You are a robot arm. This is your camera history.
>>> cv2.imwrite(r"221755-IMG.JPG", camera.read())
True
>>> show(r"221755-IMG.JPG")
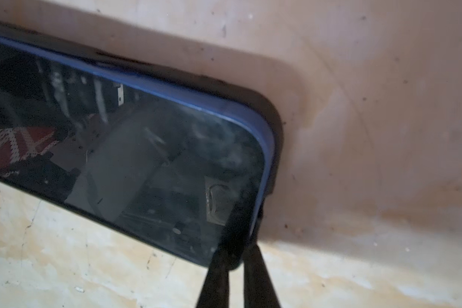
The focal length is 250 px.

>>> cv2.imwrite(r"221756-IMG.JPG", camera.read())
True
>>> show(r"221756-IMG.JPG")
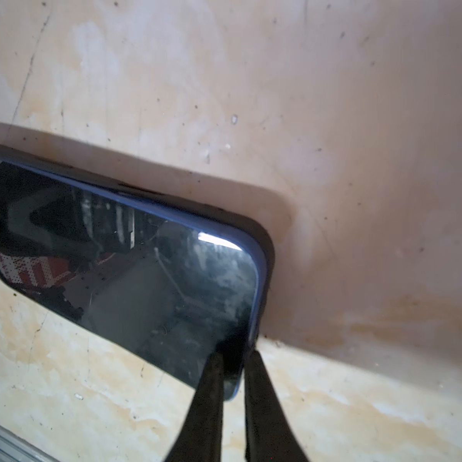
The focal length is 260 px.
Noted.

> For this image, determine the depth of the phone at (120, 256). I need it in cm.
10.0
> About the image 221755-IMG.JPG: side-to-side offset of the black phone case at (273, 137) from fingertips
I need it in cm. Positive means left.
-1.2
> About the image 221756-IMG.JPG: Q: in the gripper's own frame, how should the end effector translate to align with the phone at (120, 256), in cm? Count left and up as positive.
4.3, 3.3
